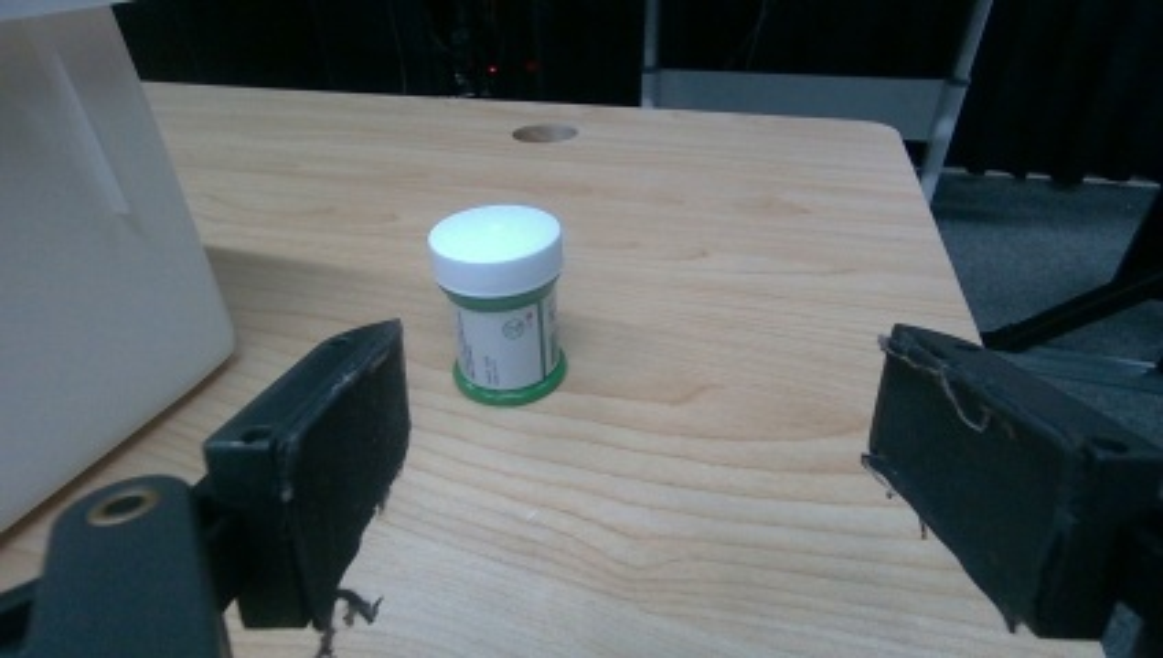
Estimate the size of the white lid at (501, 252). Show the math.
Physical size ≈ 3.8 cm
Edge pixels: (432, 252), (560, 252)
Size in the image = 560 - 432 = 128 px
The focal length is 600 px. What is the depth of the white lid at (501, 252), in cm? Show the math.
Distance = focal length * physical size / size in the image = 600 * 3.8 / 128 = 17.8 cm
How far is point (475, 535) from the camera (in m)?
0.16
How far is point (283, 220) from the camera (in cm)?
32.6
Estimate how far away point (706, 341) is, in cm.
22.7
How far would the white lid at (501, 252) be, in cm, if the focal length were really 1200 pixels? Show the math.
Distance = focal length * physical size / size in the image = 1200 * 3.8 / 128 = 35.6 cm
